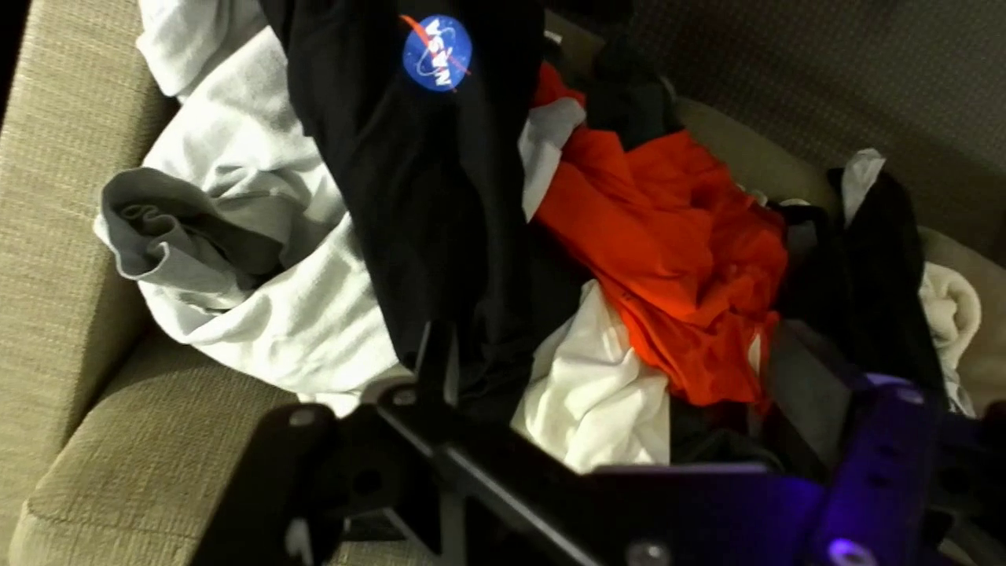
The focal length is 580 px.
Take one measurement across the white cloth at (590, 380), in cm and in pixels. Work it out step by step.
Real size ≈ 16.0 cm
Endpoints: (542, 345), (669, 437)
Apparent size = √((669 − 542)² + (437 − 345)²) = 157 px
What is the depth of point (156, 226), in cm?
46.7
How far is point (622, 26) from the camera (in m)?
1.23
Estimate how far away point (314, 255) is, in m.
0.48
